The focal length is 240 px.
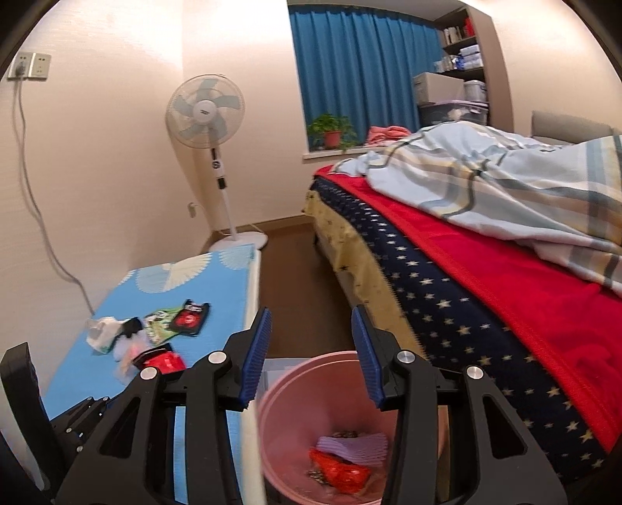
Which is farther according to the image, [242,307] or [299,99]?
[299,99]

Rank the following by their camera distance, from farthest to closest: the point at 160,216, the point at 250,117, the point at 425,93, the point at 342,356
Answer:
the point at 425,93, the point at 250,117, the point at 160,216, the point at 342,356

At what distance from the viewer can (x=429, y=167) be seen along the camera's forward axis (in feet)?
1.47

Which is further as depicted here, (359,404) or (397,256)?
(359,404)

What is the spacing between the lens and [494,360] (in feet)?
0.49

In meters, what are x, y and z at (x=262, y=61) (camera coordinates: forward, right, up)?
(1.185, -0.319, 1.299)

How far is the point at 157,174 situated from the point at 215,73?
2.886 feet

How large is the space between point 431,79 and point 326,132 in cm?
125.6

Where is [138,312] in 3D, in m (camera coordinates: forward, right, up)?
(0.442, -0.403, -0.134)

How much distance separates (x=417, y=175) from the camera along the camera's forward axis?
0.48 meters

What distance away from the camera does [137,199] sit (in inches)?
28.67

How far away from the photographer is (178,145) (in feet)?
3.77

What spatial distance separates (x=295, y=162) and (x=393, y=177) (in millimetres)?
1138

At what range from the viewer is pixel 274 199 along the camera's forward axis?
161.7 centimetres

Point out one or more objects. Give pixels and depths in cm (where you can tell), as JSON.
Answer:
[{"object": "pink bin", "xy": [287, 419], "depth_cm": 32.9}, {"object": "bed", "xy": [485, 280], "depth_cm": 20.5}, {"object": "purple wrapper", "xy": [356, 444], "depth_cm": 35.9}, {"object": "red wrapper", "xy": [342, 471]}, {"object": "standing fan", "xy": [205, 113], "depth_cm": 99.1}]

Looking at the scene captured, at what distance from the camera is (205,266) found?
600 mm

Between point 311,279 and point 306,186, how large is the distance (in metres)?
0.77

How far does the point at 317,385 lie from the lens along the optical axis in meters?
0.35
